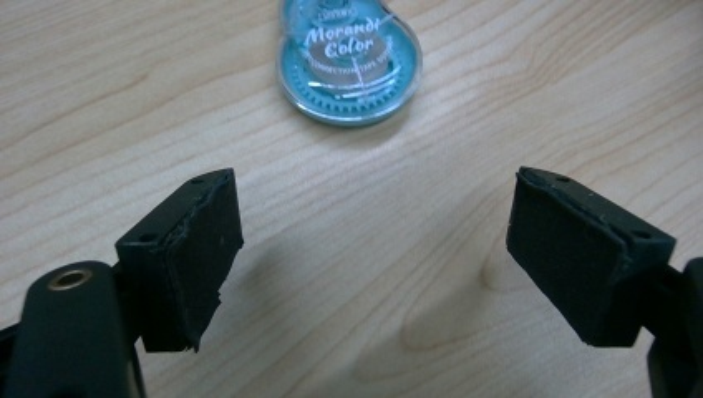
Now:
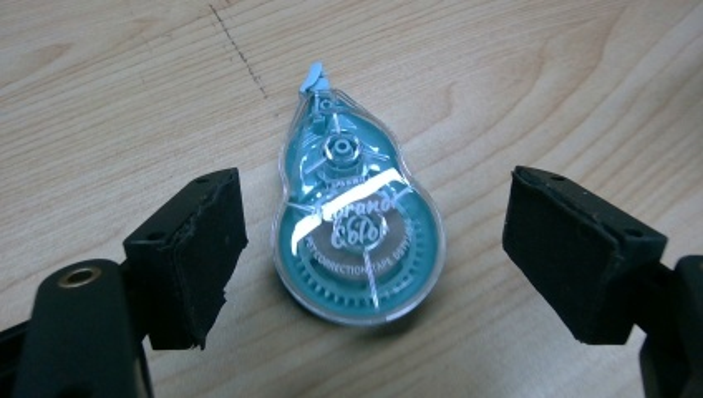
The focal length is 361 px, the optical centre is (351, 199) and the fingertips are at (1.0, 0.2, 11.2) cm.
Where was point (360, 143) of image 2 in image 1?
out of view
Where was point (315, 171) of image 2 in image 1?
[310, 9]
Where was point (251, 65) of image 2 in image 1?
out of view
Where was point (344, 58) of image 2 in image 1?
out of view
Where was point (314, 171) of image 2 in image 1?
[308, 7]
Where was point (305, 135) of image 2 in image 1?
out of view
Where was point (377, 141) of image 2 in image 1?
out of view
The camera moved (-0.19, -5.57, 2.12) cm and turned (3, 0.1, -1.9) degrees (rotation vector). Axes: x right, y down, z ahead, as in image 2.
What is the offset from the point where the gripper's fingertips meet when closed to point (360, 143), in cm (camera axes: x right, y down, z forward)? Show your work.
Match in image 1: out of view, so can't triangulate
Depth: about 12.2 cm
Right of the camera = (x - centre x) * depth / focal length = (360 - 351) * 12.2 / 361 = 0.3 cm
Down from the camera = (y - centre y) * depth / focal length = (143 - 199) * 12.2 / 361 = -1.9 cm
Offset = (right, down, depth) - fingertips = (0.3, -1.9, 12.2) - (1.0, 0.2, 11.2) = (-0.7, -2.1, 1.0) cm
Is that point where the fingertips would close? no
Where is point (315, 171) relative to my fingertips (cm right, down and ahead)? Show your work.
Match in image 1: (310, 9)
Lens distortion: small
Without the rotation = (310, 9) rotated by (-3, -0.1, 1.9) degrees = (316, 31)
Parallax in y = 31 - 171 = -140 px
Pixels from centre = 31 - 199 = -168 px
Depth = (focal length * move down - pixels from centre * move ahead) / parallax = (361 * (-5.57) - (-168) * 2.12) / (-140) = (-2010.77 - (-356.16)) / (-140) = -1654.61 / (-140) = 11.8 cm
Right of the camera = (x - centre x) * depth / focal length = (315 - 351) * 11.8 / 361 = -1.2 cm
Down from the camera = (y - centre y) * depth / focal length = (171 - 199) * 11.8 / 361 = -0.9 cm
Offset = (right, down, depth) - fingertips = (-1.2, -0.9, 11.8) - (1.0, 0.2, 11.2) = (-2.2, -1.1, 0.6) cm
Is that point where the fingertips would close? maybe
